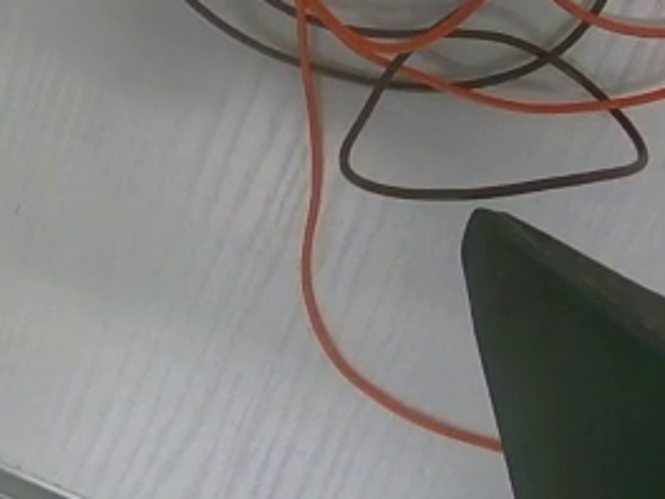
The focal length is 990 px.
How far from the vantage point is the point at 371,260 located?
21.8cm

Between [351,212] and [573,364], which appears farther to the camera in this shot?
[351,212]

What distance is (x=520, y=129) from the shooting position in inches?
8.00

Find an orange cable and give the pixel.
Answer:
[316,175]

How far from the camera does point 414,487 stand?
24.0 centimetres

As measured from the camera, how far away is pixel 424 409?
0.759ft

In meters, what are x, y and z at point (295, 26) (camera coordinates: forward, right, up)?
(0.197, -0.007, 0.045)

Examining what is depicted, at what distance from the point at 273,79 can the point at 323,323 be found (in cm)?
5.7

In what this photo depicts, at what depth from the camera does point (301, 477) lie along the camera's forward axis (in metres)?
0.24

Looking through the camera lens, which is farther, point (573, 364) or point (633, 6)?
point (633, 6)

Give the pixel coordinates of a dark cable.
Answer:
(482, 190)

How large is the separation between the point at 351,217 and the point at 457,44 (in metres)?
0.04

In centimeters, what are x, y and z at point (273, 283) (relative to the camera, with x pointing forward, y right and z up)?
(22.3, -1.4, -0.7)

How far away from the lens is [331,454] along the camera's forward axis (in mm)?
239

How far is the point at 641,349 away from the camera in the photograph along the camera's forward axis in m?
0.10

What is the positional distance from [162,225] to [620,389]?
133 mm

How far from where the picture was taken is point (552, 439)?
0.12 metres

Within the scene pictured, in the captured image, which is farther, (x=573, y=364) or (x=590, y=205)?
(x=590, y=205)

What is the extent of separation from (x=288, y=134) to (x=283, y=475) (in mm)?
85
